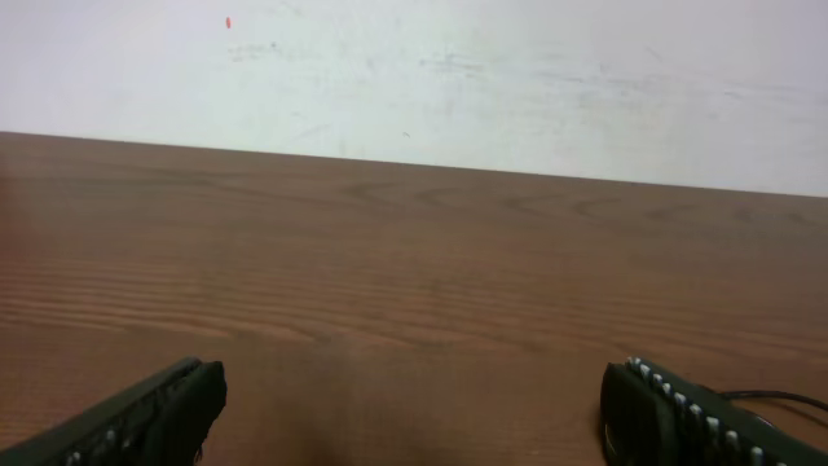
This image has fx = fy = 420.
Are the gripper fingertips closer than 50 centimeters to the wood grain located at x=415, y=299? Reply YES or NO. YES.
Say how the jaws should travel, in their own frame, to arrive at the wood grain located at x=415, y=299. Left by 0.1 centimeters, then down by 14.2 centimeters, then forward by 23.5 centimeters.
